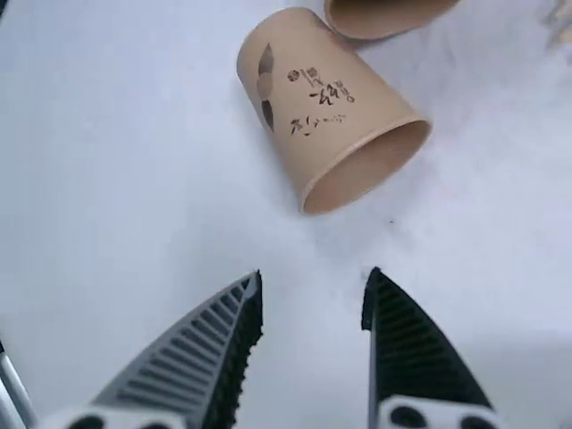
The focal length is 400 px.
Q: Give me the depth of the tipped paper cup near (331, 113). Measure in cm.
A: 17.0
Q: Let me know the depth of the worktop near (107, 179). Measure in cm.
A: 34.4
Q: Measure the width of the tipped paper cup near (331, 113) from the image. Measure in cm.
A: 5.9
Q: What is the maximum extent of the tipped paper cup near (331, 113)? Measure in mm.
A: 103
